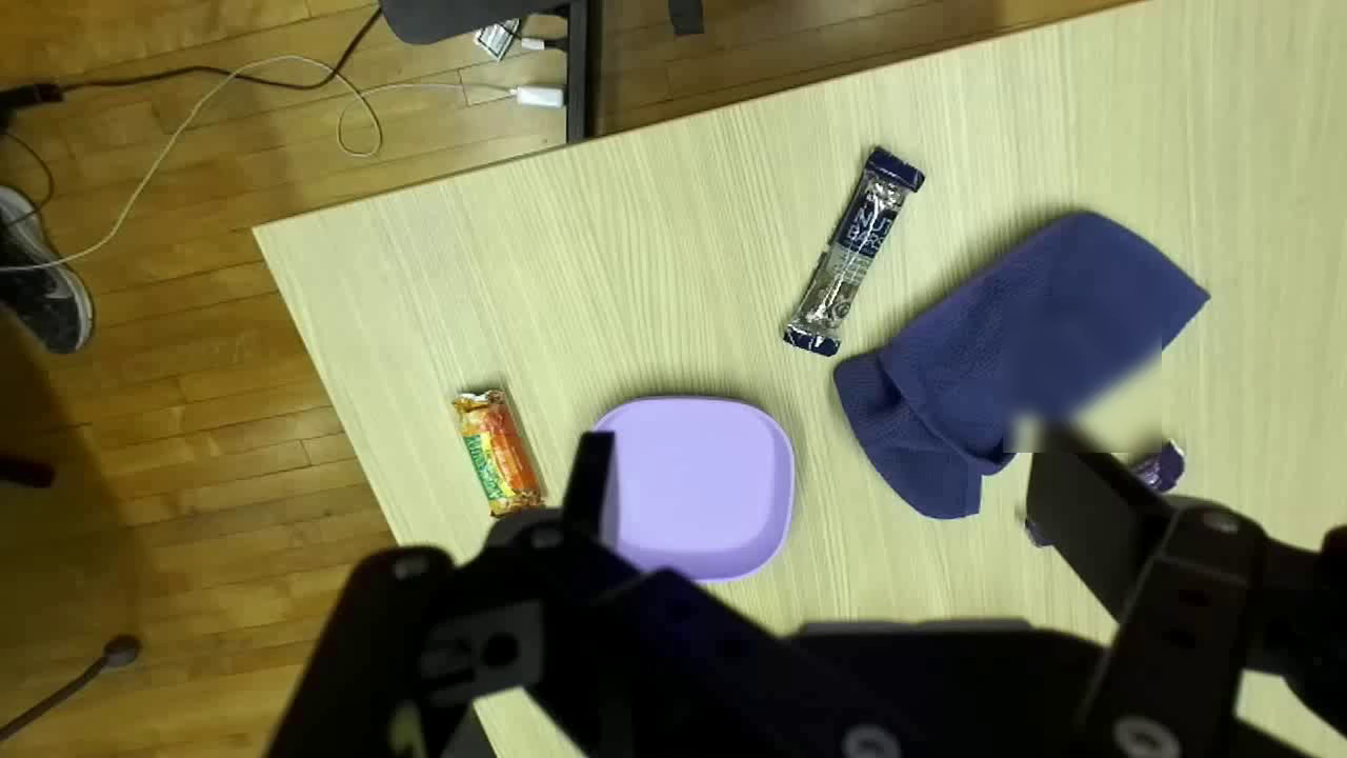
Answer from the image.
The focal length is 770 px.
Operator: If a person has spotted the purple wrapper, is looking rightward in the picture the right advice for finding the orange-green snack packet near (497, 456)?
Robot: No
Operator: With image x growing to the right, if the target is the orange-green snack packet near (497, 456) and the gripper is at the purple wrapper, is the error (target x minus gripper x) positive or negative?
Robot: Negative
